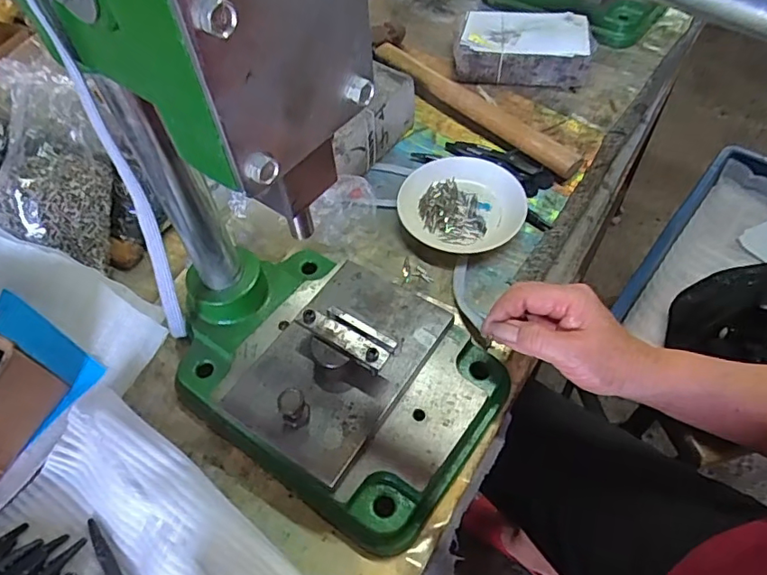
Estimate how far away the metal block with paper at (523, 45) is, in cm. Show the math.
Endpoints: (453, 47), (593, 52)
Actual span ≈ 16.8 cm
Span in pixels = √((593 - 453)² + (52 - 47)²) = 140 px
Focal length ≈ 540 px
Distance from the camera = focal length · actual span / span in pixels = 540 · 16.8 / 140 = 64.8 cm
